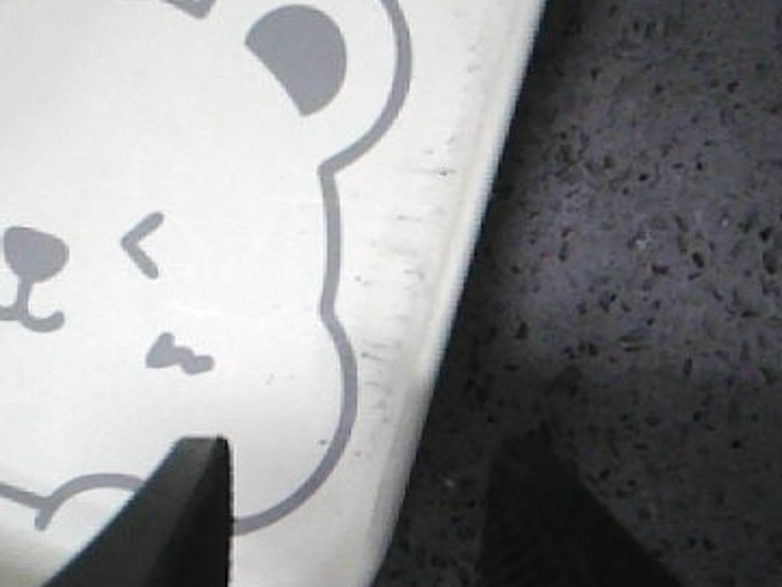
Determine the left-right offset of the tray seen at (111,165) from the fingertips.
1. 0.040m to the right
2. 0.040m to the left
2
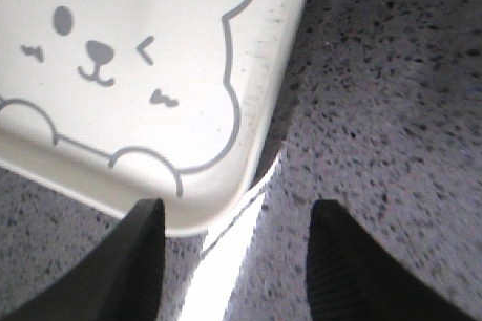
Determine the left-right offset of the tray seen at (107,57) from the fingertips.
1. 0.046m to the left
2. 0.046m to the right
1
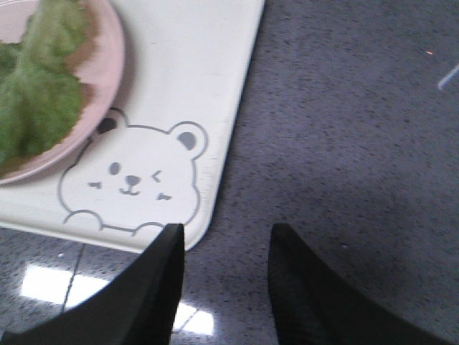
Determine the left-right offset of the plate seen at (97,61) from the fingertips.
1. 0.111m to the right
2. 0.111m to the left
2
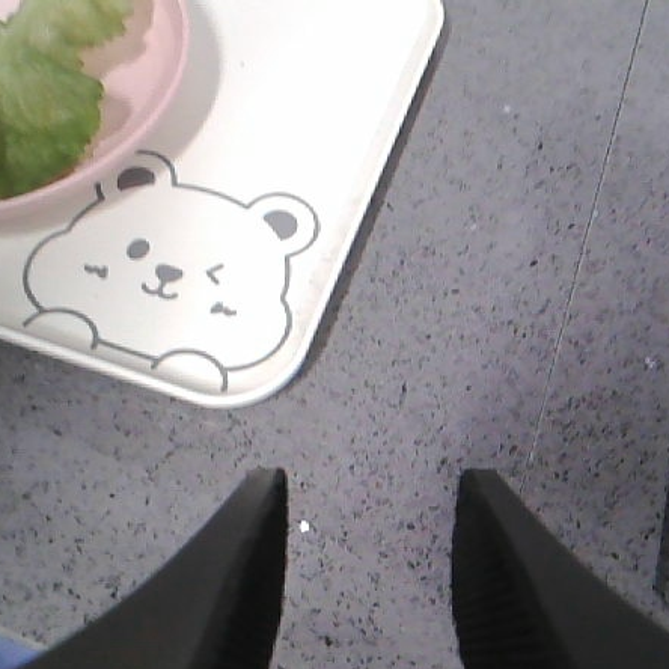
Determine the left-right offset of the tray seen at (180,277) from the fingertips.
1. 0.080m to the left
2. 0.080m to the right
1
